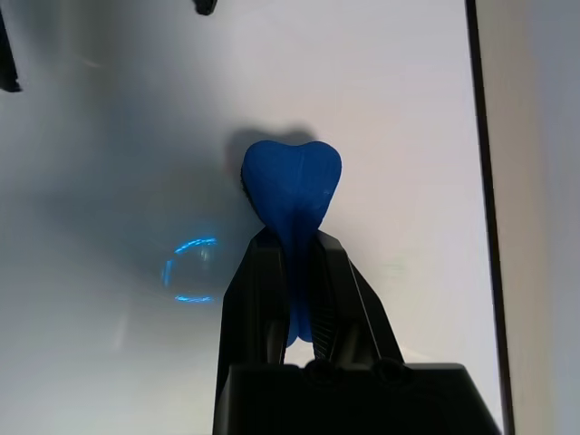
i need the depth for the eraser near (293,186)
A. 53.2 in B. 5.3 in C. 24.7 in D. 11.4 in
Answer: B. 5.3 in
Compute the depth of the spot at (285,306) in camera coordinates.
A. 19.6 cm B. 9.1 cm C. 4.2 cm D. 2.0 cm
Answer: B. 9.1 cm
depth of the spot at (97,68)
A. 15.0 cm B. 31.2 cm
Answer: A. 15.0 cm
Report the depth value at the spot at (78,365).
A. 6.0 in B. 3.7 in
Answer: A. 6.0 in
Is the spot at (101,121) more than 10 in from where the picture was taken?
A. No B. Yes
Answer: A. No
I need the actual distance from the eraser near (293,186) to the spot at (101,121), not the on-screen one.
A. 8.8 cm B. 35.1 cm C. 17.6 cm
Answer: A. 8.8 cm
